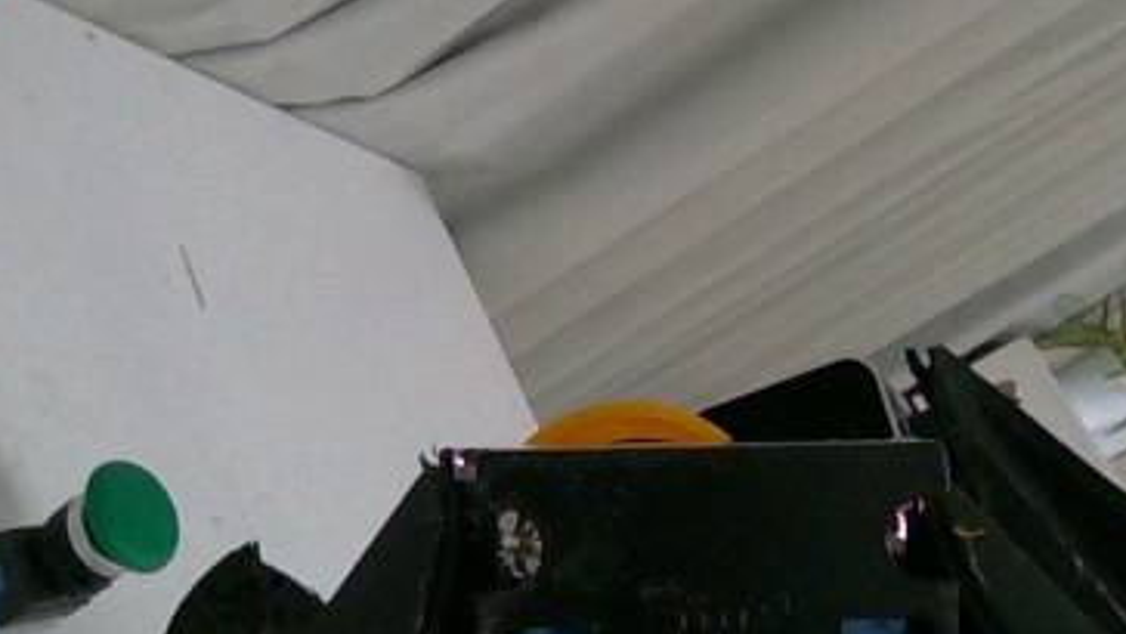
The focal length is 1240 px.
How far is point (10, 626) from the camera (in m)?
0.39
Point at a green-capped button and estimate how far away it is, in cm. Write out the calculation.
Pixel: (125, 505)
Opposite edges: (131, 465), (131, 570)
Span in the image = 570 - 465 = 105 px
Actual span: about 3.4 cm
Depth = focal length * actual span / span in the image = 1240 * 3.4 / 105 = 40.2 cm
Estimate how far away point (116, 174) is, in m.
0.63
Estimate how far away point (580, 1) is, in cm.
82.8
